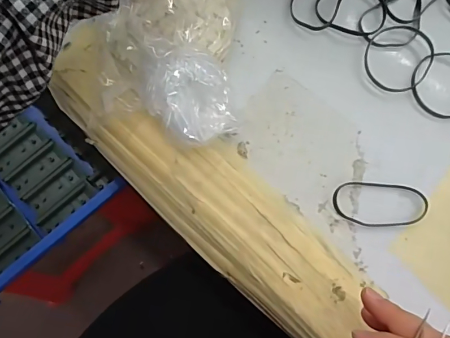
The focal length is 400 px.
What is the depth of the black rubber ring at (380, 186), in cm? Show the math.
Opposite edges: (331, 200), (428, 209)
Physical span ≈ 7.8 cm
Apparent span = √((428 − 331)² + (209 − 200)²) = 97 px
Depth = focal length × physical span ÷ apparent span = 400 × 7.8 ÷ 97 = 32.2 cm
